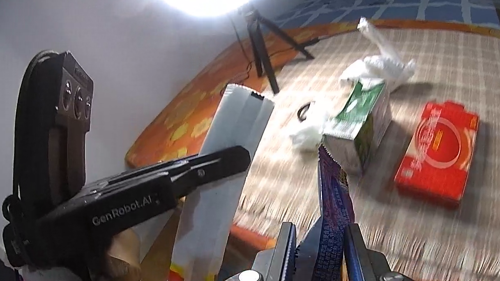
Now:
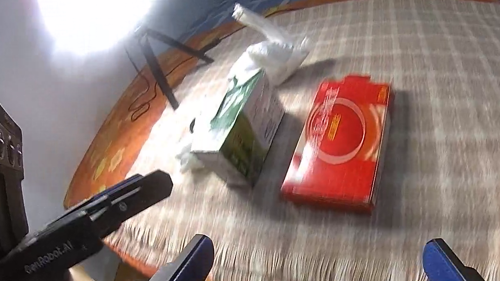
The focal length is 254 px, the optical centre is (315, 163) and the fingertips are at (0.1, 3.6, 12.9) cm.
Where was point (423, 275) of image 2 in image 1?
[486, 261]
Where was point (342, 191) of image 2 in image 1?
[442, 189]
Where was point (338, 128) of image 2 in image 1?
[441, 141]
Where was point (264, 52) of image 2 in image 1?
[380, 65]
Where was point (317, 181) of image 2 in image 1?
[424, 179]
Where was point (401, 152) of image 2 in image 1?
[481, 169]
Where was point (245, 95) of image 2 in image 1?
[373, 99]
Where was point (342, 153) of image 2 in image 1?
[443, 160]
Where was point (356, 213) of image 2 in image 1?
[446, 208]
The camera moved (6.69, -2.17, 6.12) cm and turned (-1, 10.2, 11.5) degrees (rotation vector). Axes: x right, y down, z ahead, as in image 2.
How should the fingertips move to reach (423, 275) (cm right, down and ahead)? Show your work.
In image 1: (486, 261)
Lens distortion: large, but it has little effect on this depth
Without the rotation = (486, 261) rotated by (1, -10.2, -11.5) degrees = (440, 219)
Disparity in y = 219 - 275 = -56 px
Pixels from centre = 219 - 163 = 56 px
Depth = (focal length · move down - pixels from centre · move ahead) / disparity = (254 · (-2.17) - 56 · 6.12) / (-56) = (-551.18 - 342.72) / (-56) = -893.9 / (-56) = 16.0 cm
Right of the camera ≈ 7.9 cm
Down from the camera ≈ 8.1 cm
From the fingertips = (right, down, depth) - fingertips = (7.9, 8.1, 16.0) - (0.1, 3.6, 12.9) = (7.8, 4.5, 3.1) cm
Between the fingers? no
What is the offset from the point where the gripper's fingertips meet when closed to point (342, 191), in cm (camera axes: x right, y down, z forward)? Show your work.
In image 1: (442, 189)
Lens distortion: too large to triangulate
Depth by eye ≈ 19.1 cm
Right of the camera = (x - centre x) · depth / focal length = (342 - 315) · 19.1 / 254 = 2.0 cm
Down from the camera = (y - centre y) · depth / focal length = (191 - 163) · 19.1 / 254 = 2.1 cm
From the fingertips = (right, down, depth) - fingertips = (2.0, 2.1, 19.1) - (0.1, 3.6, 12.9) = (1.9, -1.5, 6.2) cm
Between the fingers? no
